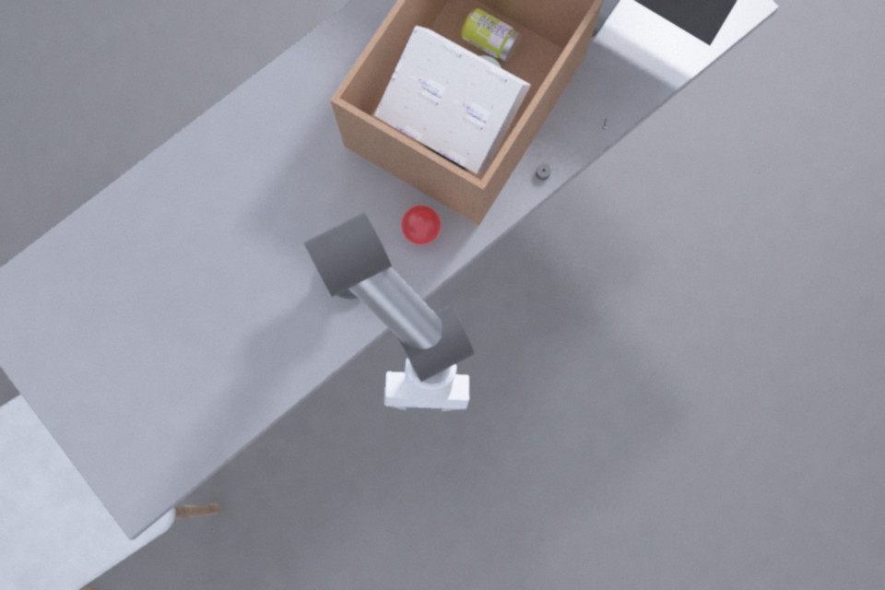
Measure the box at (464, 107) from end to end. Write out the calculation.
True span ~ 21.9 cm
Endpoints: (395, 70), (506, 130)
Span in pixels = sqrt((506 - 395)**2 + (130 - 70)**2) = 126 px
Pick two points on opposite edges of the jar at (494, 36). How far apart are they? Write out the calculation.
True span ~ 11.0 cm
Endpoints: (465, 20), (516, 49)
Span in pixels = sqrt((516 - 465)**2 + (49 - 20)**2) = 59 px
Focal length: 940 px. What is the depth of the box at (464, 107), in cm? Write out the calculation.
Depth = focal length * true span / span in pixels = 940 * 21.9 / 126 = 163.4 cm
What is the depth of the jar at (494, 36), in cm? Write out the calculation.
Depth = focal length * true span / span in pixels = 940 * 11.0 / 59 = 175.3 cm
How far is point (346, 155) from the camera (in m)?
1.78
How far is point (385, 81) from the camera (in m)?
1.76
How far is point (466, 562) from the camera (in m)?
2.48
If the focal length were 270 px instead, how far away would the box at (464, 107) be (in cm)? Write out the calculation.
Depth = focal length * true span / span in pixels = 270 * 21.9 / 126 = 46.9 cm
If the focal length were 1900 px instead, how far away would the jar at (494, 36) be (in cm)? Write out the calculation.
Depth = focal length * true span / span in pixels = 1900 * 11.0 / 59 = 354.2 cm
